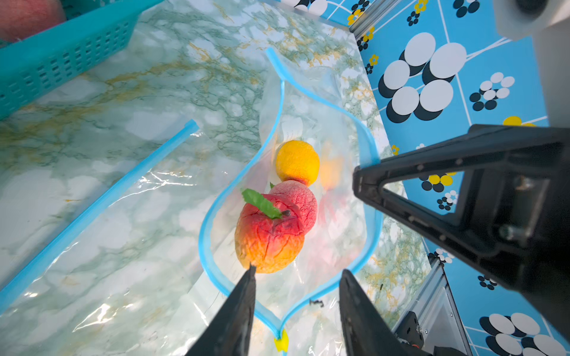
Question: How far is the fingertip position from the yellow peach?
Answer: 18.0 cm

